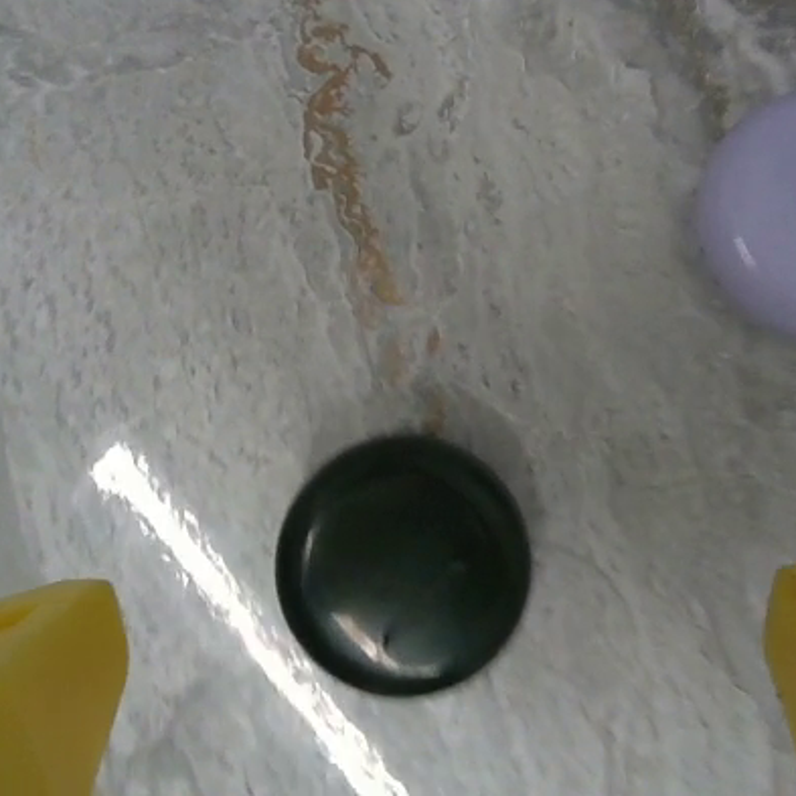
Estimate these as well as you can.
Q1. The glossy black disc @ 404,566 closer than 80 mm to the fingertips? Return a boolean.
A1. True

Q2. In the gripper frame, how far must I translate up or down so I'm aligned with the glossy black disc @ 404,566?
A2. Down 33 mm

